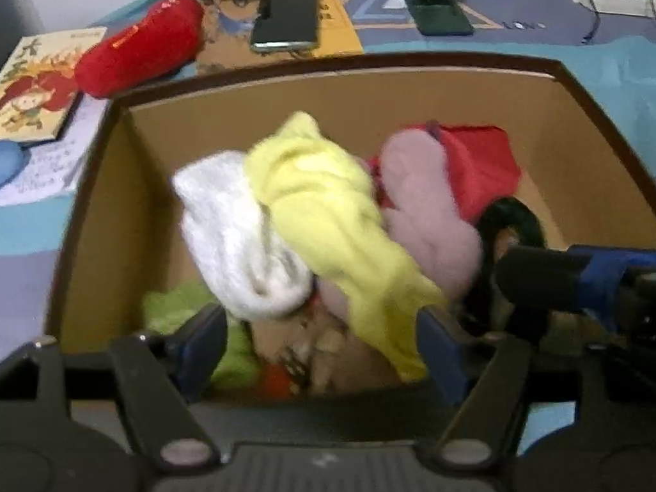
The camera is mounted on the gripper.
Which piece, left or right, would the phone near (288, 16) land in if the picture were sliced top to bottom at a point between the phone near (288, 16) and the picture book near (39, 86)?
right
Reading this image like a line of English text, which would you reach first, the phone near (288, 16) or the picture book near (39, 86)?
the picture book
Of two statements, 'the red cloth near (480, 163) is left of the centre' and 'the red cloth near (480, 163) is right of the centre', which is true, the first or the second?
the second
Suppose a leash fixed at the camera lets a toy go as far as the pink plush near (435, 221) at most. Could the toy get to the red plush near (148, 48)?
no
Suppose someone insists the pink plush near (435, 221) is not closer to the camera than the phone near (288, 16). Are they wrong or right?
wrong
